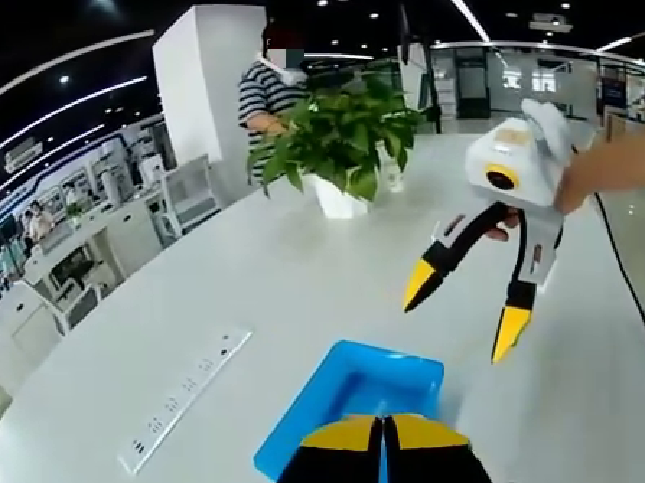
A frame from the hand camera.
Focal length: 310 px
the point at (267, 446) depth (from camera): 9 inches
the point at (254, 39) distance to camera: 115 inches
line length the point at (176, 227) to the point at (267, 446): 92 inches
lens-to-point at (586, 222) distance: 19 inches
